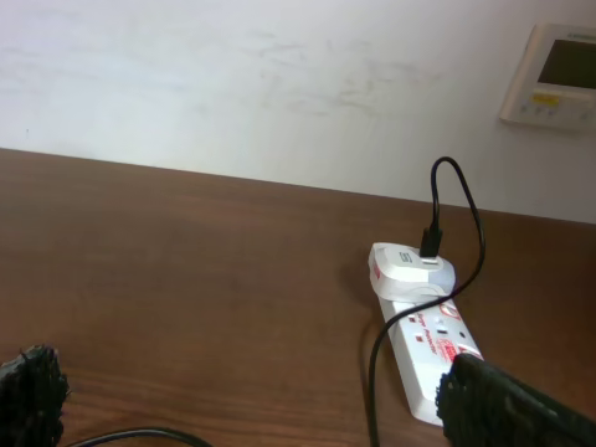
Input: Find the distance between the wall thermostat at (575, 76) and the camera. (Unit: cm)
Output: 56.8 centimeters
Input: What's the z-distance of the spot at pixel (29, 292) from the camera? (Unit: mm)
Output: 331 millimeters
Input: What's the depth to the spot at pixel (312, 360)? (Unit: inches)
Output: 12.9 inches
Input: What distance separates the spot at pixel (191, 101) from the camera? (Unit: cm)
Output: 56.5 centimeters
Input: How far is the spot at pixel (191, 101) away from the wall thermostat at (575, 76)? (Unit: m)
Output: 0.518 meters
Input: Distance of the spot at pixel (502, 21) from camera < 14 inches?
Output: no
